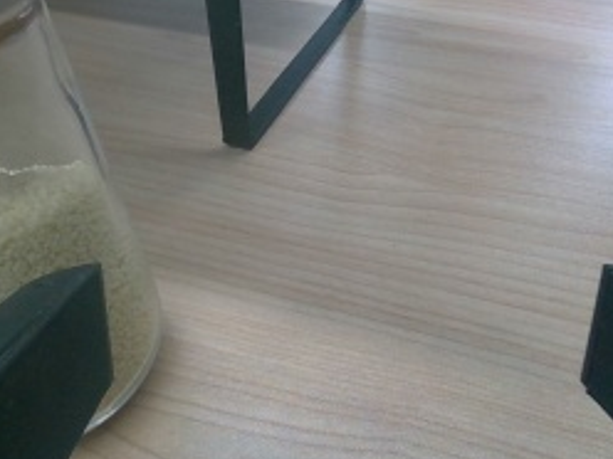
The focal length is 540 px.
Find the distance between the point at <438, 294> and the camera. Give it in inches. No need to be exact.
5in
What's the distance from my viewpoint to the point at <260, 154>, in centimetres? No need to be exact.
16cm
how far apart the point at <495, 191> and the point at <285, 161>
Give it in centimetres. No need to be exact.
6cm
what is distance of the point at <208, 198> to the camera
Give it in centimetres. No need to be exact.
14cm
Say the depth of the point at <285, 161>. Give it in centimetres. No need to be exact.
16cm
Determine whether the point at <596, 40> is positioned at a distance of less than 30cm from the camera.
Yes
